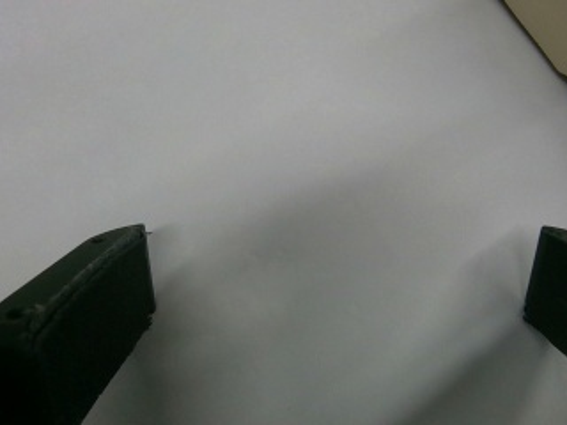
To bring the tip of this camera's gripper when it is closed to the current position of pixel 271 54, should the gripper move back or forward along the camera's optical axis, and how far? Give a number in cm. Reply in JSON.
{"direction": "forward", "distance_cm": 3.6}

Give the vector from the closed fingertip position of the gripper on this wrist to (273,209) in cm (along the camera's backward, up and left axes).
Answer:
(-1.4, 0.8, 1.9)

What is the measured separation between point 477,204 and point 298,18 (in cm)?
10.2

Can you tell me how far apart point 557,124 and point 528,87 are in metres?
0.02

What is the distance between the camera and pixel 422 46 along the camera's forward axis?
15.0 centimetres

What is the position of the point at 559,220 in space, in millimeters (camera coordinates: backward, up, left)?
(-110, -2, -82)

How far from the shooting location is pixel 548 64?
148 millimetres

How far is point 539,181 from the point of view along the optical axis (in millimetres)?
116

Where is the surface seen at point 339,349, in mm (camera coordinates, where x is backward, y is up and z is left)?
(-112, -40, -16)

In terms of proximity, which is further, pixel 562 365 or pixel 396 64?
pixel 396 64

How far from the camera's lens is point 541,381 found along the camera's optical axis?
89 millimetres

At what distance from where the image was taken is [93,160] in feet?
0.44

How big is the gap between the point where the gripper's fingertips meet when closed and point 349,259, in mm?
12

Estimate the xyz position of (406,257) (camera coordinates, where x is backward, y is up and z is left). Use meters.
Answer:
(-0.121, -0.014, -0.039)

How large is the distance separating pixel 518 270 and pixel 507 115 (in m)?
0.07

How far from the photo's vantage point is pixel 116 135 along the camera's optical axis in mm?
137

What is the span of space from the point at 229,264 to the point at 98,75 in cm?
9.4

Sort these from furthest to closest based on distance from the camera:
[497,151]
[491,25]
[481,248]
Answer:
[491,25] > [497,151] > [481,248]

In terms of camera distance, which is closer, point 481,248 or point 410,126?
point 481,248

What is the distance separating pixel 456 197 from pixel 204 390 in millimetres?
86

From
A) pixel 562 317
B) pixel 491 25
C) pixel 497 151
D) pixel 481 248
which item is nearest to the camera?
pixel 562 317

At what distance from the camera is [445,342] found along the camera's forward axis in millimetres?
96

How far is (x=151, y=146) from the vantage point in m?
0.14

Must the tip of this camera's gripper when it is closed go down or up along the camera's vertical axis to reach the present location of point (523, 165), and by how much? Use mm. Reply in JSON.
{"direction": "up", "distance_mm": 23}

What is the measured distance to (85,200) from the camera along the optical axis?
0.13 metres

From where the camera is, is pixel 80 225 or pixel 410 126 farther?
pixel 410 126
